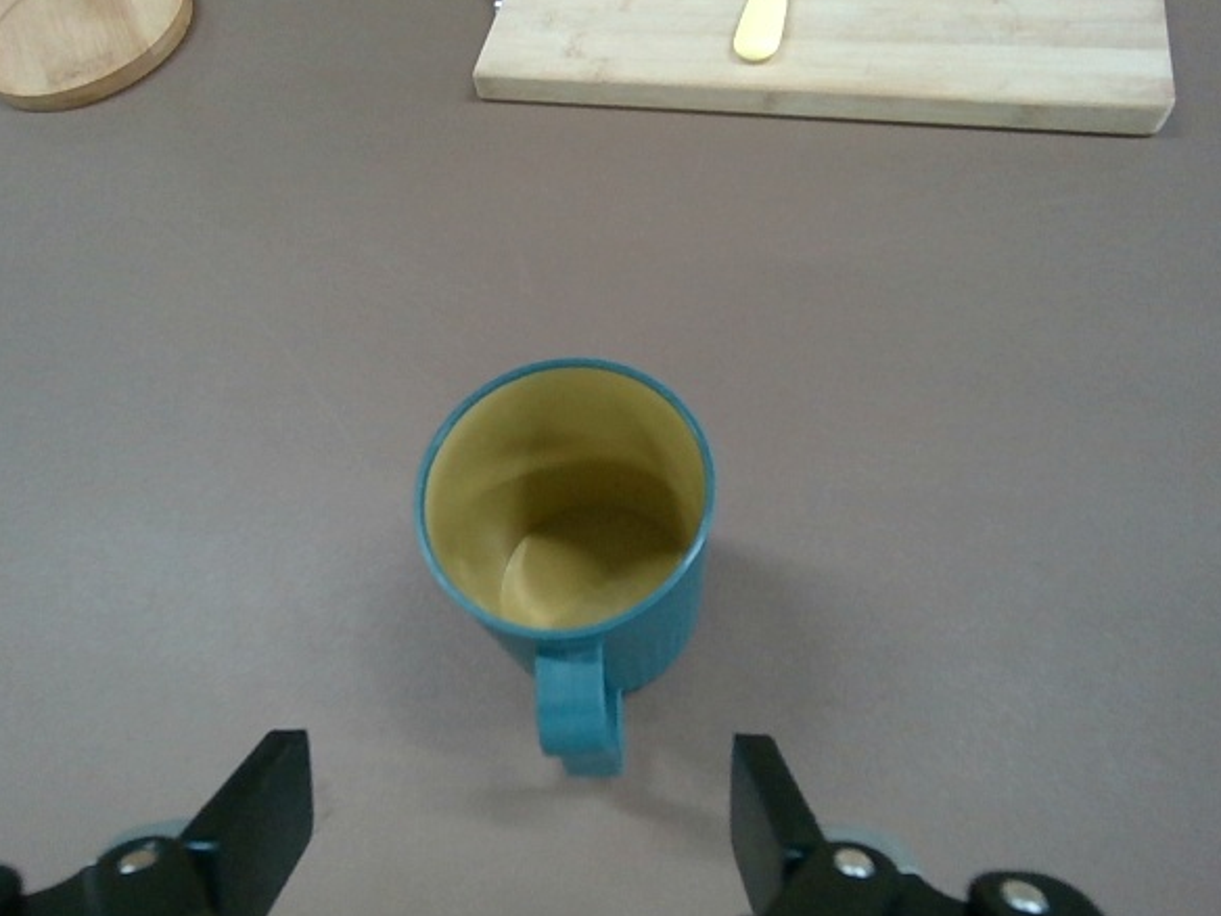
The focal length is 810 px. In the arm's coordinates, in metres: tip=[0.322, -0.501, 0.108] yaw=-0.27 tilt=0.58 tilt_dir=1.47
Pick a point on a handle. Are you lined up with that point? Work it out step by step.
Handle: pixel (573, 707)
Spot straight below the gripper: (585, 832)
Gap right in the image ≈ 0.007 m
Gap up in the image ≈ 0.024 m
Image right, in the arm's axes = (cos(yaw), sin(yaw)) = (cos(-0.27), sin(-0.27)) = (0.964, -0.267)
Image up, in the arm's axes = (-sin(yaw), cos(yaw)) = (0.267, 0.964)
Move = gap right · image right + gap up · image up = 0.007 · (0.964, -0.267) + 0.024 · (0.267, 0.964) = (0.013, 0.021) m
Goal = tip + move = (0.322, -0.501) + (0.013, 0.021) = (0.335, -0.480) m
Distance to move = √(0.013² + 0.021²) = 0.025 m
Lined up (within 0.02 m)? 0.025 ≥ 0.02, so no
